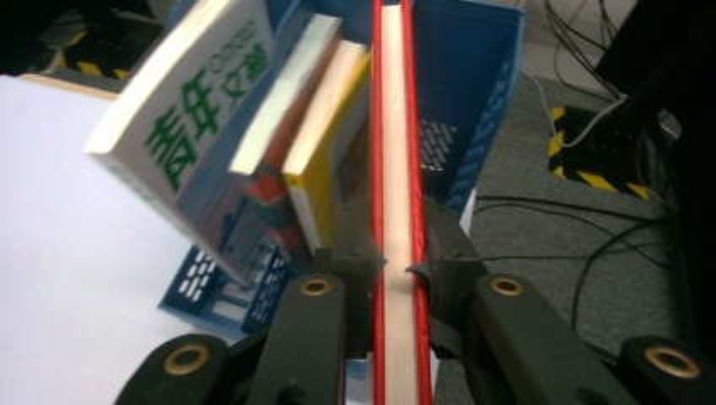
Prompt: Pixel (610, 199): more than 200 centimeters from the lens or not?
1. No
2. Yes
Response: 1.

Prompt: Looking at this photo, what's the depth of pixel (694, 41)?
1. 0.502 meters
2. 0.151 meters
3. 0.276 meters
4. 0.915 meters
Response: 4.

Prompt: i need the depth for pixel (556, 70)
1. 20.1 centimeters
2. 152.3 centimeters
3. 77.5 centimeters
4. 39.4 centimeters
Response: 2.

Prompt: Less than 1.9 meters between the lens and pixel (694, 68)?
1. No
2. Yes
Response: 2.

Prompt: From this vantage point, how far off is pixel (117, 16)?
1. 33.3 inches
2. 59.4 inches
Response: 2.

